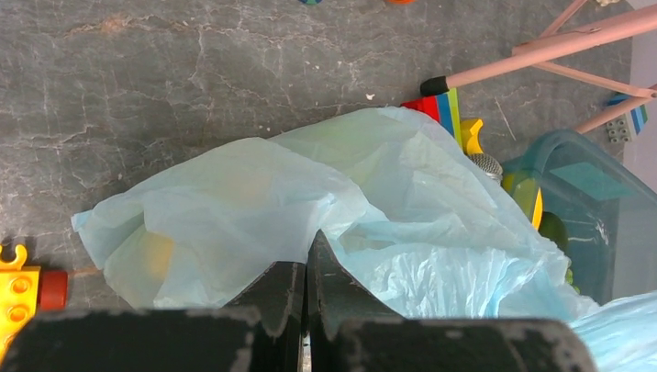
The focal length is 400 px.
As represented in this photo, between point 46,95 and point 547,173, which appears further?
point 547,173

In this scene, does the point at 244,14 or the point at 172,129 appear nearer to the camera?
the point at 172,129

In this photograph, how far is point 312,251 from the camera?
11.9 centimetres

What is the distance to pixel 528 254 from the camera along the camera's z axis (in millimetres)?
205

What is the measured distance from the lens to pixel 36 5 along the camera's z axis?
9.56 inches

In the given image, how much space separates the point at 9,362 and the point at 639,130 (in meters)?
0.874

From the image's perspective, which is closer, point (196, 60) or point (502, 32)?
point (196, 60)

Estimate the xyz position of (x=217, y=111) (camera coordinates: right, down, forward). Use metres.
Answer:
(-0.088, -0.058, 0.310)

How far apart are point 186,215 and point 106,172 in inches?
5.41

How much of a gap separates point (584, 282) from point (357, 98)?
50.9 cm

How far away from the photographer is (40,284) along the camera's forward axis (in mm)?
227

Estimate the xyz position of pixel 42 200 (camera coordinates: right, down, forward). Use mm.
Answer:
(-183, 9, 245)

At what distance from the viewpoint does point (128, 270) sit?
20.9 cm

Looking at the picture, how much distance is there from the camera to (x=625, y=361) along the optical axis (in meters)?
0.186

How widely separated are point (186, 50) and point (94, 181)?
11.7 centimetres

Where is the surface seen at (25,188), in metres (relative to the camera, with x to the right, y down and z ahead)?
(-0.190, 0.002, 0.240)

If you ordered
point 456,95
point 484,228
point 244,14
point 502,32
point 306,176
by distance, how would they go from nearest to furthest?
point 306,176 → point 484,228 → point 244,14 → point 456,95 → point 502,32

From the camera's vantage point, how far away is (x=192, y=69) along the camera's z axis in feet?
0.979

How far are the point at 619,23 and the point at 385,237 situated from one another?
0.325 metres

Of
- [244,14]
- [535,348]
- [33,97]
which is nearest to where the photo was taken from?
[535,348]

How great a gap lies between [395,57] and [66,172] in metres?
0.318

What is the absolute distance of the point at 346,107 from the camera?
0.381 m

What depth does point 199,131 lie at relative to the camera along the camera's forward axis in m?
0.302
